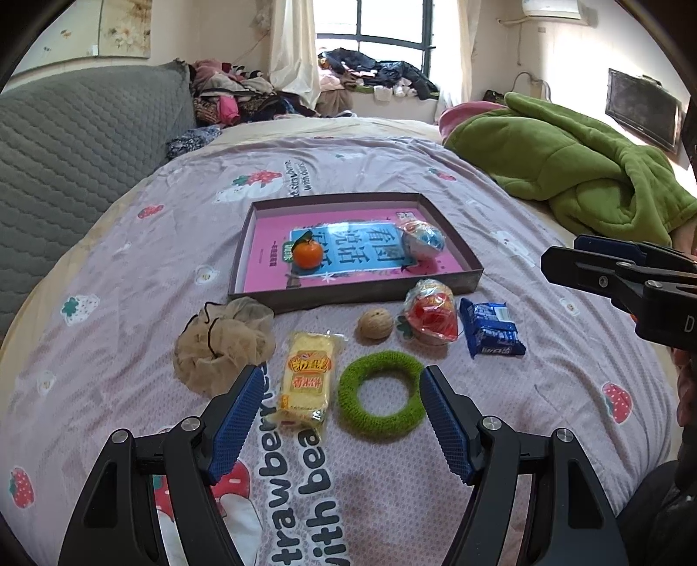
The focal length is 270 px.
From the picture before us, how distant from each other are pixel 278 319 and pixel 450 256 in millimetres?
247

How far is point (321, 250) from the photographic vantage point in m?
0.33

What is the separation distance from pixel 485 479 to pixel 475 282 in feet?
0.97

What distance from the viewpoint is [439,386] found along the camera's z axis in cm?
9.6

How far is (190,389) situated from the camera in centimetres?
20.8

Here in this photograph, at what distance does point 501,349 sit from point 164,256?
1.550 feet

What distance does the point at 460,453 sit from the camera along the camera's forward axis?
0.07m

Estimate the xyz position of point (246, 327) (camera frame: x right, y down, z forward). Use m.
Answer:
(-0.082, 0.024, 0.215)

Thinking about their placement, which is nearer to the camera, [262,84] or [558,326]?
[558,326]

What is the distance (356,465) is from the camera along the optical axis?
0.17 metres

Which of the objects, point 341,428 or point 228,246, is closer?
point 341,428

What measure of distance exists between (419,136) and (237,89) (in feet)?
4.34

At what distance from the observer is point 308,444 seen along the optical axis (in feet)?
0.60

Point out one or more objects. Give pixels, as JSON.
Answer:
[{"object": "green ring", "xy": [381, 394]}]

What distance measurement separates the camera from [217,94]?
4.095 feet

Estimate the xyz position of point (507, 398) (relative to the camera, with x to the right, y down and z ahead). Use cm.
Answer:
(14.9, 9.1, 20.1)

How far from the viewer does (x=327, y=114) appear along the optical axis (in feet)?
7.03

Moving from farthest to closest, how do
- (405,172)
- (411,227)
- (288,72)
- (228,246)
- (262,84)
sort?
1. (288,72)
2. (262,84)
3. (405,172)
4. (228,246)
5. (411,227)
